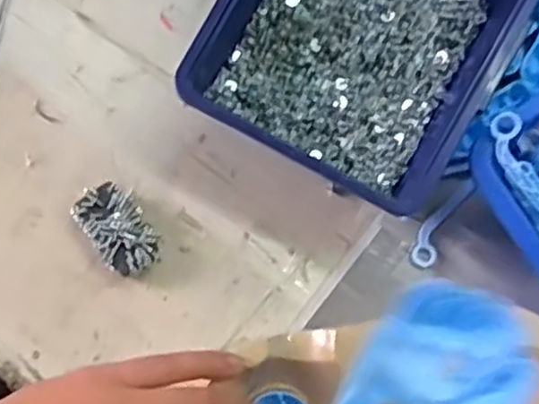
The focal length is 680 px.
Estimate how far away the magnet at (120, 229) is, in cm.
38.0
